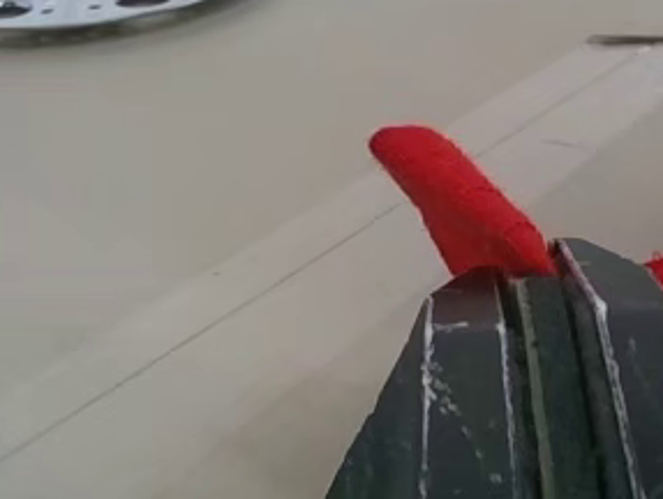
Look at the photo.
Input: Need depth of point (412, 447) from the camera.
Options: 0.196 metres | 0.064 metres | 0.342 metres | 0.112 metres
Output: 0.064 metres
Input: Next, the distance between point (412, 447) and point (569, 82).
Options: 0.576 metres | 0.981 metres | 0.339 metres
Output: 0.339 metres
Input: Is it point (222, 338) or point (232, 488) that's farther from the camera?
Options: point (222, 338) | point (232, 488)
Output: point (222, 338)
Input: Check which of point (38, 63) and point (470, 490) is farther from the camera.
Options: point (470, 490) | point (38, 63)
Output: point (38, 63)
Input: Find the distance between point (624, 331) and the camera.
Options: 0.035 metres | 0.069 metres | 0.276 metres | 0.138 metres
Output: 0.069 metres
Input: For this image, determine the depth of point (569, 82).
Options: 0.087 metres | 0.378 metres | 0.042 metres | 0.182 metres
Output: 0.378 metres
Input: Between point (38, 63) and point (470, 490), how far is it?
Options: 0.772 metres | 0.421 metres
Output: 0.421 metres
